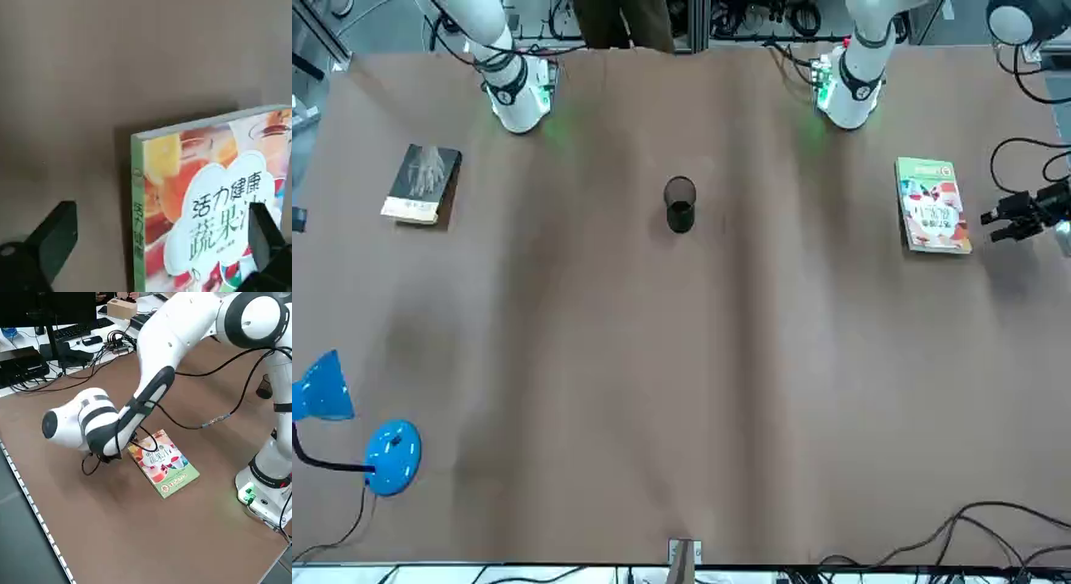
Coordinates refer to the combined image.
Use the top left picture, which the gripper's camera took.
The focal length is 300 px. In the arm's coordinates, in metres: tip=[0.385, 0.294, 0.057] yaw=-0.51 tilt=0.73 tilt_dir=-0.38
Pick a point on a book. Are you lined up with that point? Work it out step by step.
Book: at (212, 192)
Going straight down, the gripper lands at: (108, 182)
Gap right in the image: about 0.073 m
Gap up in the image: about -0.016 m
Image right, in the arm's axes = (cos(yaw), sin(yaw)) = (cos(-0.51), sin(-0.51)) = (0.873, -0.488)
Image up, in the arm's axes = (-sin(yaw), cos(yaw)) = (0.488, 0.873)
Move = gap right * image right + gap up * image up = 0.073 * (0.873, -0.488) + (-0.016) * (0.488, 0.873) = (0.056, -0.050) m
Goal = tip + move = (0.385, 0.294) + (0.056, -0.050) = (0.441, 0.244) m
Length of the move = sqrt(0.056^2 + (-0.050)^2) = 0.075 m
Lined up (within 0.02 m)? 0.075 >= 0.02, so no
